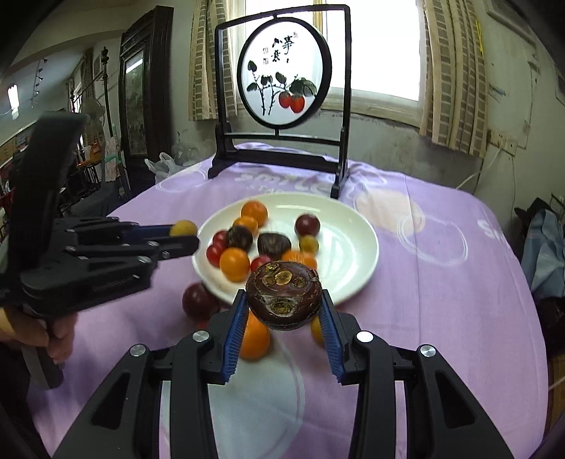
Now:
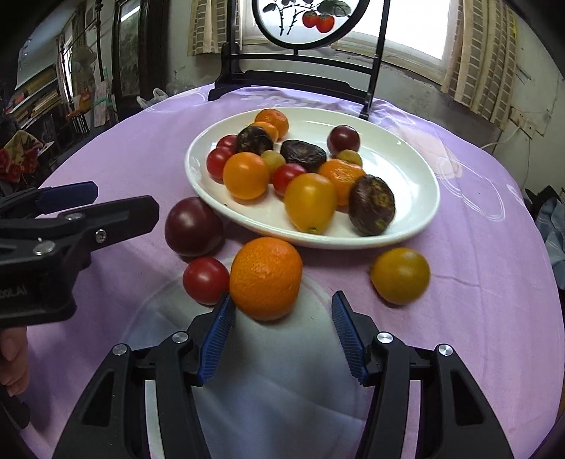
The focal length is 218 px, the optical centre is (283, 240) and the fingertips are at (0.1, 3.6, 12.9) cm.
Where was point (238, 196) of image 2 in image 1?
[230, 278]
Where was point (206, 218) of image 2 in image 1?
[207, 297]
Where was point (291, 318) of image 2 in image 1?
[269, 357]
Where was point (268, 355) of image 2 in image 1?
[254, 383]
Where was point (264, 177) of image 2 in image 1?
[243, 267]
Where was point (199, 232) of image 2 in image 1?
[204, 306]
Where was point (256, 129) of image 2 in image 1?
[238, 227]
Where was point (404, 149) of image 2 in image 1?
[356, 224]
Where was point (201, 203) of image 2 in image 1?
[203, 287]
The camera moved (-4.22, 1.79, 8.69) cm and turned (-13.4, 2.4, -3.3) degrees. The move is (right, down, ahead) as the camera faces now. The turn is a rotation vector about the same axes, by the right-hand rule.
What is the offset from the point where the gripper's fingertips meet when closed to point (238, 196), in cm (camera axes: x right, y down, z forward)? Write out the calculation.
Same point in image 1: (230, 278)
Lens distortion: too large to triangulate
Depth ≈ 16.5 cm
Right of the camera = (x - centre x) × depth / focal length = (238 - 283) × 16.5 / 218 = -3.4 cm
Down from the camera = (y - centre y) × depth / focal length = (196 - 240) × 16.5 / 218 = -3.3 cm
Offset = (right, down, depth) - fingertips = (-3.4, -3.3, 16.5) - (0.1, 3.6, 12.9) = (-3.5, -6.9, 3.6) cm
Is that point where the fingertips would close? no
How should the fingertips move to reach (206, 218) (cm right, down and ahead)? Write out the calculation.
Same point in image 1: (207, 297)
Lens distortion: too large to triangulate
Depth ≈ 13.1 cm
Right of the camera ≈ -4.9 cm
Down from the camera ≈ -1.4 cm
Offset = (right, down, depth) - fingertips = (-4.9, -1.4, 13.1) - (0.1, 3.6, 12.9) = (-5.0, -5.0, 0.2) cm
Is that point where the fingertips would close? no
